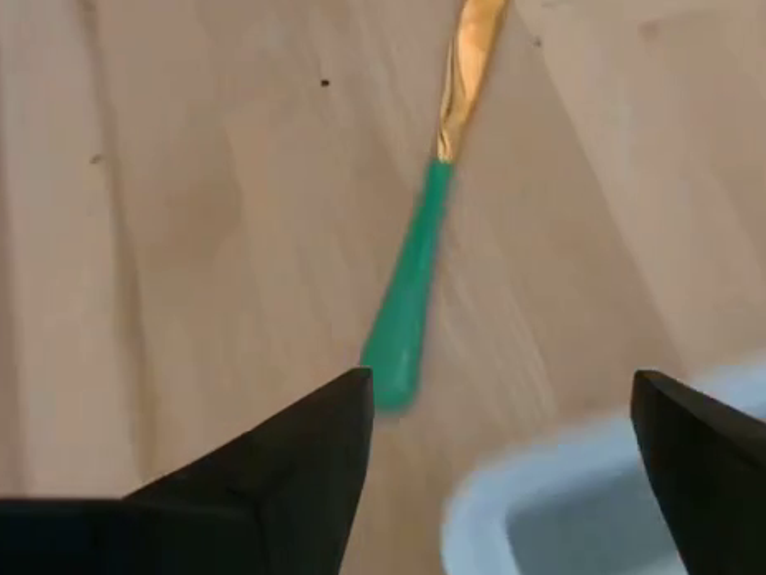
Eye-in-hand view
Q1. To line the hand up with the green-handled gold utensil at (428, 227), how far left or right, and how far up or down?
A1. Left by 21 mm and up by 7 mm

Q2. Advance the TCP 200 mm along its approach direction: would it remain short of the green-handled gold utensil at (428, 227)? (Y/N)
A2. N

